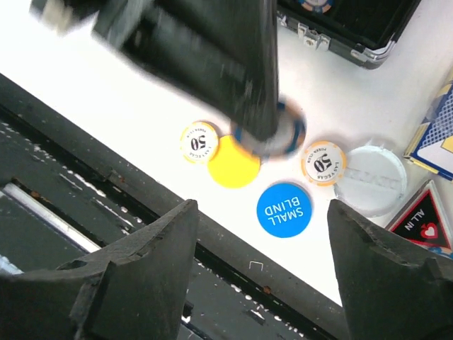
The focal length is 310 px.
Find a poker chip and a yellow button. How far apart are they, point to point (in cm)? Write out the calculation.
Poker chip: at (323, 157), depth ~ 27.0 cm
Yellow button: at (233, 166), depth ~ 28.2 cm
Difference in the image plane ~ 8.0 cm
Depth difference = 28.2 - 27.0 = 1.2 cm
Total distance = sqrt(difference in the image plane**2 + depth difference**2) = sqrt(8.0**2 + 1.2**2) = 8.1 cm
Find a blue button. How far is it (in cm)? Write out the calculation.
Position in the image: (283, 208)
Edges: (257, 210), (311, 210)
Apparent size = 311 - 257 = 54 px
True size ~ 5.0 cm
Depth = focal length * true size / apparent size = 310 * 5.0 / 54 = 28.7 cm
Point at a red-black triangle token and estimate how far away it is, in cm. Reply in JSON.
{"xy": [419, 224], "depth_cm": 26.3}
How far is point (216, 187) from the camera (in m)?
0.29
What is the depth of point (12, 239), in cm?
31.1
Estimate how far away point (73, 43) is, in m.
0.30
